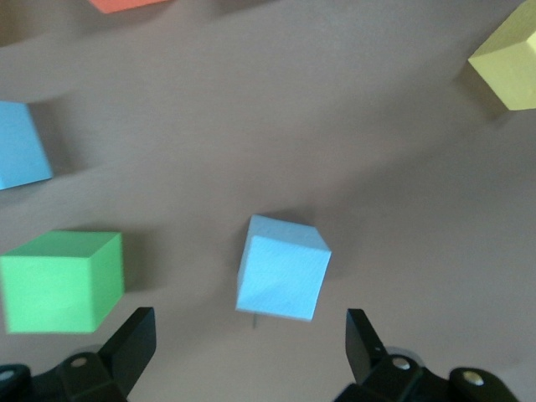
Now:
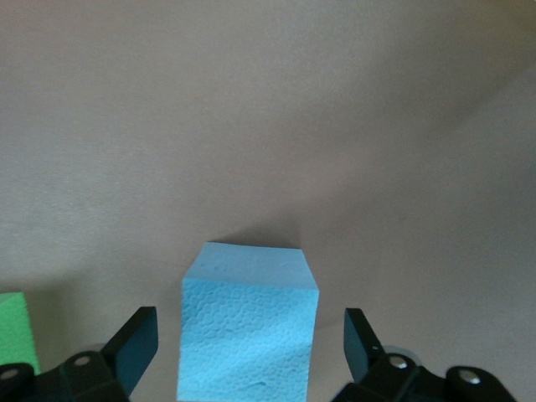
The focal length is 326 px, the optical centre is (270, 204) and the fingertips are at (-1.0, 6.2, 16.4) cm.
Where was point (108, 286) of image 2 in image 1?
[180, 236]
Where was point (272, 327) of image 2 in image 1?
[300, 271]
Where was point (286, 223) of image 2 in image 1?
[306, 205]
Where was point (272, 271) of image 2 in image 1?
[301, 238]
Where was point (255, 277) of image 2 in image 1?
[292, 240]
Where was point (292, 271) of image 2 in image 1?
[313, 240]
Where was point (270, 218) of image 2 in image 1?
[296, 200]
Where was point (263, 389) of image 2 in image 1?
[289, 306]
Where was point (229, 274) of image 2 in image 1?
[277, 236]
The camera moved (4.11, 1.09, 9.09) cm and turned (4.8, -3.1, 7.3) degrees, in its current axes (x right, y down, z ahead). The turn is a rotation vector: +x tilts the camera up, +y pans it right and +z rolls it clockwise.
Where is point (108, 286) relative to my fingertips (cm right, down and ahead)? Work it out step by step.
Match in image 1: (180, 236)
Lens distortion: small
Without the rotation = (180, 236) rotated by (-4.8, 3.1, -7.3) degrees = (204, 273)
Disparity in x = 204 − 108 = 96 px
Pixels from centre = 204 − 270 = -66 px
Depth = (focal length × move right − pixels from centre × move ahead) / disparity = (326 × 4.11 − (-66) × 9.09) / 96 = (1339.86 − (-599.94)) / 96 = 1939.8 / 96 = 20.2 cm
Right of the camera ≈ -10.2 cm
Down from the camera ≈ 5.2 cm
From the fingertips = (right, down, depth) − fingertips = (-10.2, 5.2, 20.2) − (-1.0, 6.2, 16.4) = (-9.2, -1.0, 3.8) cm
Between the fingers? no
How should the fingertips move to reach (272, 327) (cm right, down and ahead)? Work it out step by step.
Match in image 1: (300, 271)
Lens distortion: small
Without the rotation = (300, 271) rotated by (-4.8, 3.1, -7.3) degrees = (329, 295)
Disparity in x = 329 − 272 = 57 px
Pixels from centre = 329 − 270 = 59 px
Depth = (focal length × move right − pixels from centre × move ahead) / disparity = (326 × 4.11 − 59 × 9.09) / 57 = (1339.86 − 536.31) / 57 = 803.55 / 57 = 14.1 cm
Right of the camera = (x − centre x) × depth / focal length = (272 − 270) × 14.1 / 326 = 0.1 cm
Down from the camera = (y − centre y) × depth / focal length = (327 − 204) × 14.1 / 326 = 5.3 cm
From the fingertips = (right, down, depth) − fingertips = (0.1, 5.3, 14.1) − (-1.0, 6.2, 16.4) = (1.1, -0.9, -2.3) cm
Between the fingers? maybe
